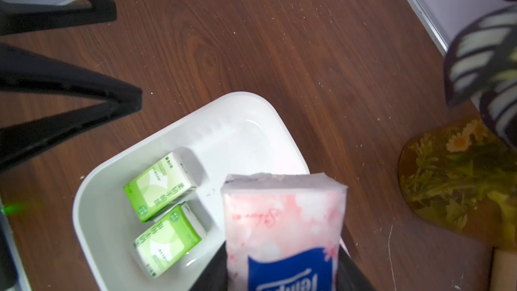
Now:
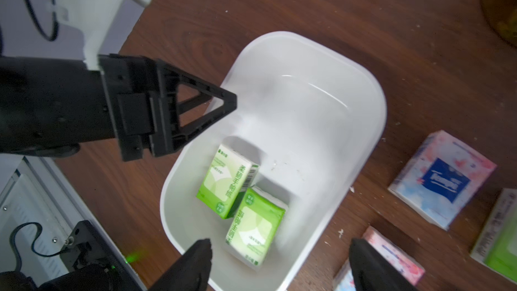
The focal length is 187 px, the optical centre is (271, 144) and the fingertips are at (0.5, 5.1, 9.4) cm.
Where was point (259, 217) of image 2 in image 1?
[176, 236]
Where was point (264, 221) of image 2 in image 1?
[179, 241]
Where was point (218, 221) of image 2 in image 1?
[135, 221]
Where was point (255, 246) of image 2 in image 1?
[160, 259]
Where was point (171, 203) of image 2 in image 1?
[94, 187]
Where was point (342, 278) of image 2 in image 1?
out of view
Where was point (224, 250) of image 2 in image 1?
[128, 251]
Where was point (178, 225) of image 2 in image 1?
[90, 210]
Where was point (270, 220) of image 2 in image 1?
[184, 243]
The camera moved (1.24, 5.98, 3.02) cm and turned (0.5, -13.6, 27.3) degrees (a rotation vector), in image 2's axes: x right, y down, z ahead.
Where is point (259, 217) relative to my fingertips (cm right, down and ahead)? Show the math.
In image 1: (176, 236)
Lens distortion: small
Without the rotation = (176, 236) rotated by (-0.5, 13.6, -27.3) degrees = (273, 254)
Parallax in y = 254 − 217 = 37 px
Pixels from centre = 254 − 144 = 110 px
Depth = (focal length × move down − pixels from centre × move ahead) ÷ parallax = (187 × 5.98 − 110 × 3.02) ÷ 37 = (1118.26 − 332.2) ÷ 37 = 786.06 ÷ 37 = 21.2 cm
Right of the camera ≈ -1.3 cm
Down from the camera ≈ 7.8 cm
Offset = (right, down, depth) − fingertips = (-1.3, 7.8, 21.2) − (0.5, 5.1, 9.4) = (-1.8, 2.7, 11.8) cm
Between the fingers? no
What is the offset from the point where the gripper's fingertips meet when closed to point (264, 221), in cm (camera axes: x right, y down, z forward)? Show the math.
In image 1: (179, 241)
Lens distortion: small
Without the rotation = (179, 241) rotated by (-0.5, 13.6, -27.3) degrees = (278, 258)
Parallax in y = 258 − 221 = 37 px
Pixels from centre = 258 − 144 = 114 px
Depth = (focal length × move down − pixels from centre × move ahead) ÷ parallax = (187 × 5.98 − 114 × 3.02) ÷ 37 = (1118.26 − 344.28) ÷ 37 = 773.98 ÷ 37 = 20.9 cm
Right of the camera ≈ -0.7 cm
Down from the camera ≈ 8.1 cm
Offset = (right, down, depth) − fingertips = (-0.7, 8.1, 20.9) − (0.5, 5.1, 9.4) = (-1.2, 3.0, 11.5) cm
Between the fingers? no
